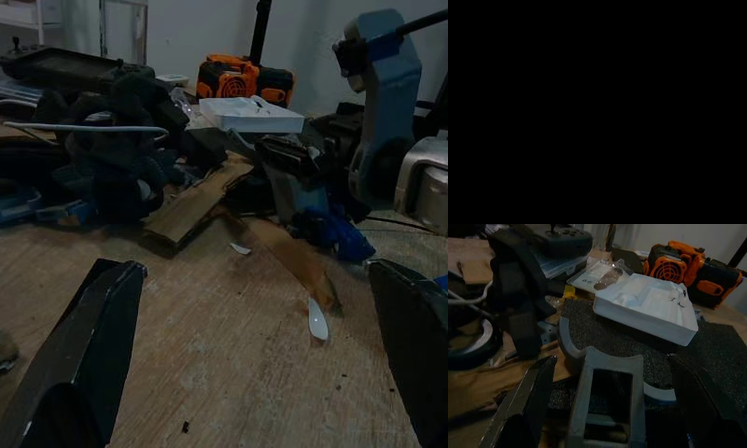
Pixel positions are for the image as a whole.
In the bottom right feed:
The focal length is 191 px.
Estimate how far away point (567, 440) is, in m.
0.10
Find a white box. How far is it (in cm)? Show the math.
Location: (649, 307)
Opposite edges: (607, 287), (695, 320)
Span in pixels = sqrt((695 - 607)^2 + (320 - 287)^2) = 94 px
Actual span: about 10.2 cm
Depth = focal length * actual span / span in pixels = 191 * 10.2 / 94 = 20.7 cm
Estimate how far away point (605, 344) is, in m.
0.17
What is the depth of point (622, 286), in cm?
24.1
